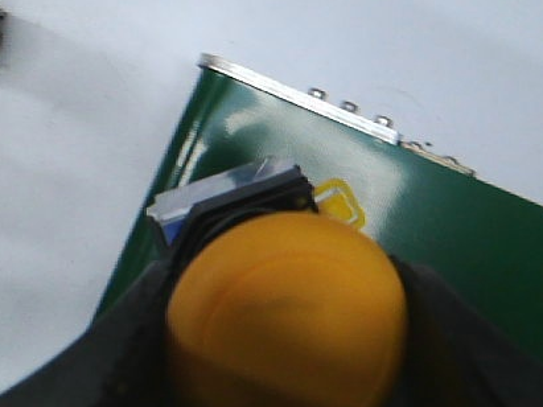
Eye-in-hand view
Distance between point [227, 374] and point [341, 70] please
I need it in metres. Digits only.

0.23

Tell me the distance between point [424, 229] and point [9, 68]. I need it in metres. Digits only.

0.20

Is point [227, 374] nearer to the point the photo was taken from than point [52, 230]? Reply YES or NO.

YES

Is it the case that point [424, 229] lies farther from the camera than point [9, 68]? Reply YES or NO.

NO

Is point [412, 128] less than 0.2 m away from where the picture was taken? Reply YES or NO.

NO

Looking at this photo, is point [136, 346] farther from the camera than point [341, 70]? Reply YES or NO.

NO

